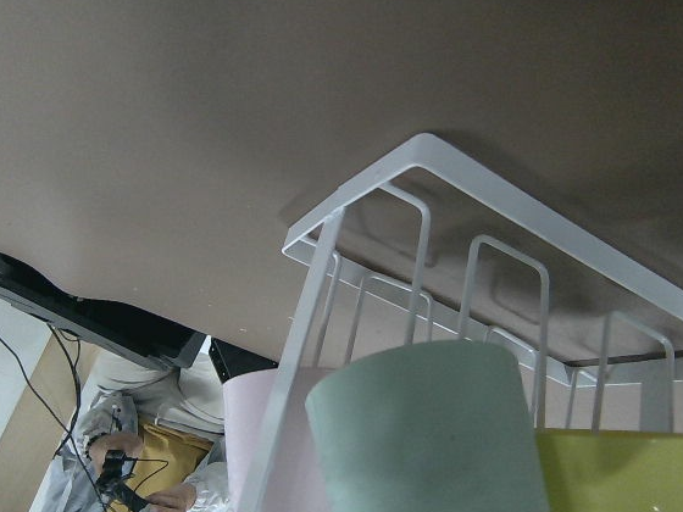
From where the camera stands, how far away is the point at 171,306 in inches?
21.23

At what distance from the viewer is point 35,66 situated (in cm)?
23.8

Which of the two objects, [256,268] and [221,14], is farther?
[256,268]

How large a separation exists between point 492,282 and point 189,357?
45.1cm

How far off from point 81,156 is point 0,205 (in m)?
0.152

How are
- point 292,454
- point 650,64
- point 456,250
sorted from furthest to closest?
point 456,250, point 292,454, point 650,64

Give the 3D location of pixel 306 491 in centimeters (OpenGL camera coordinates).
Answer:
(-1.4, -9.5, -22.8)

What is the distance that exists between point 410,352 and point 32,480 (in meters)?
1.102

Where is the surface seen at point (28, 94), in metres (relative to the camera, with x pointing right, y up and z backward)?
(-0.143, 0.074, -0.260)

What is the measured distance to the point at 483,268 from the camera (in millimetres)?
292

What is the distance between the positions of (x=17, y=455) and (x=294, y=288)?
895 millimetres

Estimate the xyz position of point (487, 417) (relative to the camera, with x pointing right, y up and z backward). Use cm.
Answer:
(4.2, -4.7, -16.3)

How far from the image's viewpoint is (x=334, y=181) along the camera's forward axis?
25.5cm

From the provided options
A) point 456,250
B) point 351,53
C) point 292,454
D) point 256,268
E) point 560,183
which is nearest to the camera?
point 351,53

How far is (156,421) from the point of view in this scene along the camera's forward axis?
1.597 metres

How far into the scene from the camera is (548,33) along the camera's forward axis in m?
0.155

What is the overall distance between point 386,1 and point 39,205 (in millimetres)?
318

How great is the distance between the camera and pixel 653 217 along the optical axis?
0.215 meters

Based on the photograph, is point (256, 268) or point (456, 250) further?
point (256, 268)

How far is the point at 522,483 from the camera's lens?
0.161 metres

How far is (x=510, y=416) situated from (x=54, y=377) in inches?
43.14

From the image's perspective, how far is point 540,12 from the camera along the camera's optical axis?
0.491 feet

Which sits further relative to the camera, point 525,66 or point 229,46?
point 229,46
